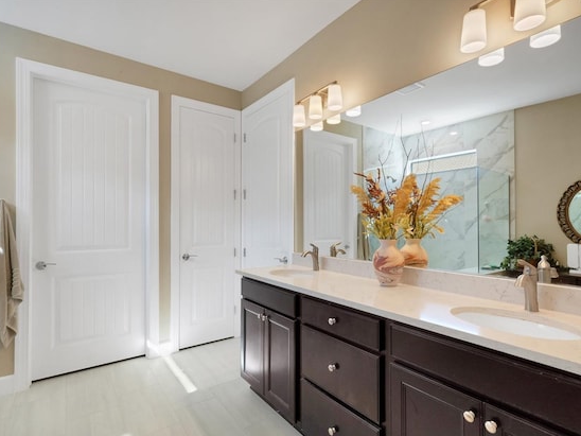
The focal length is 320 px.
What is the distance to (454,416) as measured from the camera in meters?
1.01

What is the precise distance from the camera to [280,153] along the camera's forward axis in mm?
2795

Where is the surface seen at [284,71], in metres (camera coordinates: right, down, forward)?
(-0.05, -1.28, 2.79)

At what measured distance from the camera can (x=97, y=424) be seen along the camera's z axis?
1903 millimetres

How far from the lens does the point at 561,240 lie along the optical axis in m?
1.22

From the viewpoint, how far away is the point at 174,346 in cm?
296

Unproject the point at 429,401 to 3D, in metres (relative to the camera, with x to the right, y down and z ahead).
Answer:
(0.48, 0.63, 1.08)

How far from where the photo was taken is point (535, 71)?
130 centimetres

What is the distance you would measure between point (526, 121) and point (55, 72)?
3112 mm

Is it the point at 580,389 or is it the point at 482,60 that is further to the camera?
the point at 482,60

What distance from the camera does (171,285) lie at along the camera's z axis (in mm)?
2966

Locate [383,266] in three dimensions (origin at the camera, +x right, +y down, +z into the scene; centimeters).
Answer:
(49, 26, 166)

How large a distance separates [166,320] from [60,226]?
119cm

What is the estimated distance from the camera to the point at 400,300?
139 cm

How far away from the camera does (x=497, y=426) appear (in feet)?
2.96

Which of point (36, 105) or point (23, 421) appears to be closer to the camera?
point (23, 421)

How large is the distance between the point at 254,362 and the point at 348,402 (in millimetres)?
860

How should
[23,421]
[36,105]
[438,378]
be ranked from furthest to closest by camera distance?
[36,105], [23,421], [438,378]

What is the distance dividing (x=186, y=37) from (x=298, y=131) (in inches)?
44.0

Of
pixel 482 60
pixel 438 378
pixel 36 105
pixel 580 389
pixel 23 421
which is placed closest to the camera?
pixel 580 389

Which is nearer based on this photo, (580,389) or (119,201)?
(580,389)

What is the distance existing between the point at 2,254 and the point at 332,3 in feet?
9.18

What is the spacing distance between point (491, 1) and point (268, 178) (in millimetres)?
1984
